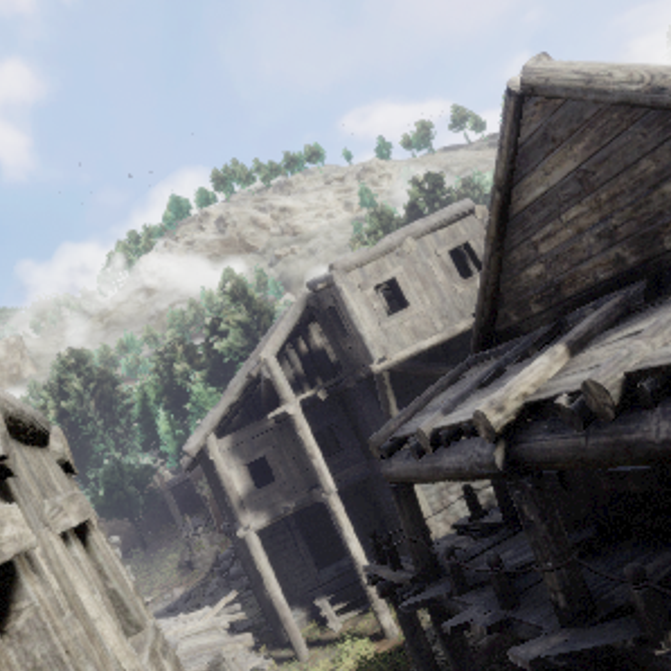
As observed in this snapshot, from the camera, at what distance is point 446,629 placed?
1010 centimetres

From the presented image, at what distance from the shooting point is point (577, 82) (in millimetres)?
9079

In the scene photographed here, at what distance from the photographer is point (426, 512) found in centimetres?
2124

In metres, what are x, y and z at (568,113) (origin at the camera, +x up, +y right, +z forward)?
(2.55, 2.68, 9.45)

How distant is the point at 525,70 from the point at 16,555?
903cm

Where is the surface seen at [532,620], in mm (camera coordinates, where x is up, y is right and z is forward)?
(-3561, 2402, 8976)

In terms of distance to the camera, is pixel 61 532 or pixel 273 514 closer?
pixel 61 532

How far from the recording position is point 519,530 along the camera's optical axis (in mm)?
13059

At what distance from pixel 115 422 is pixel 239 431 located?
54.3 metres

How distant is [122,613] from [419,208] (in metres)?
74.0

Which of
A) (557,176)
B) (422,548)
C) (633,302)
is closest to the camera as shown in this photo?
(633,302)

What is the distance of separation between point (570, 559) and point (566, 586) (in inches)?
12.4

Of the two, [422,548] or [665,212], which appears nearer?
[665,212]

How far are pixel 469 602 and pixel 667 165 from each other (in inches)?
247

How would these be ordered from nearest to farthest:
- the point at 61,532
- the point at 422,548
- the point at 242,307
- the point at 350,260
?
the point at 61,532, the point at 422,548, the point at 350,260, the point at 242,307

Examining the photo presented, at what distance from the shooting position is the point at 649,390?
643 cm

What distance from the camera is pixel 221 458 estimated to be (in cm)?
2300

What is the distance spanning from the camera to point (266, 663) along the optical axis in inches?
868

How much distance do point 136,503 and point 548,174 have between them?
44.8 meters

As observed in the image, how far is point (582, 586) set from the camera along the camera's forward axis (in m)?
8.26

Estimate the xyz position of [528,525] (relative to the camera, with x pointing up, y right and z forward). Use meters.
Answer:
(-2.21, 2.16, 8.41)

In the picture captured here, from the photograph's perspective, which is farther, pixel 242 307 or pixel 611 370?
pixel 242 307

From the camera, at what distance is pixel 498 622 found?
940cm
